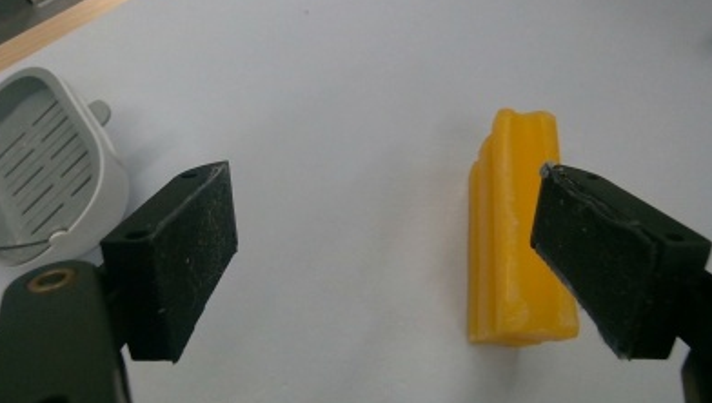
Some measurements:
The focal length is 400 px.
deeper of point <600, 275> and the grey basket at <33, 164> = The grey basket at <33, 164>.
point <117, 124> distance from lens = 29 cm.
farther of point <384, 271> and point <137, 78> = Point <137, 78>.
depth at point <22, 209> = 23 cm.
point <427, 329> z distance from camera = 22 cm.
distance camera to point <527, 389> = 20 cm.
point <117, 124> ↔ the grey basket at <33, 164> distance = 6 cm.
